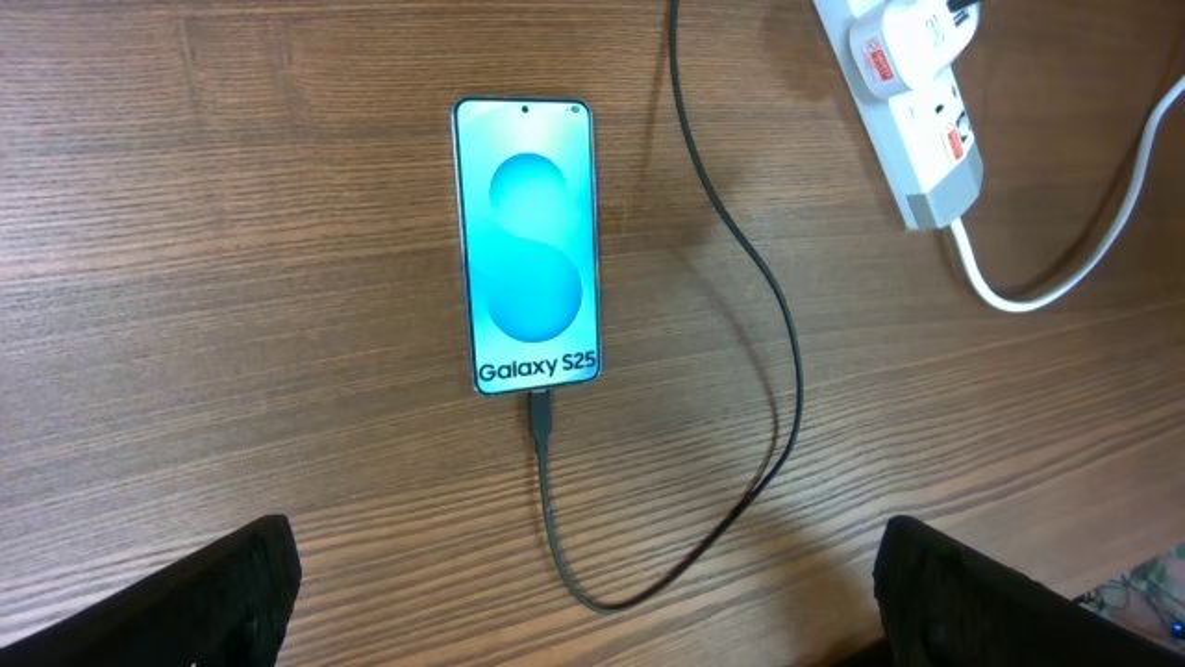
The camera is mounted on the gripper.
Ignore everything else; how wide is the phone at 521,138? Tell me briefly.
The real-world width of the phone at 521,138 is close to 0.070 m.

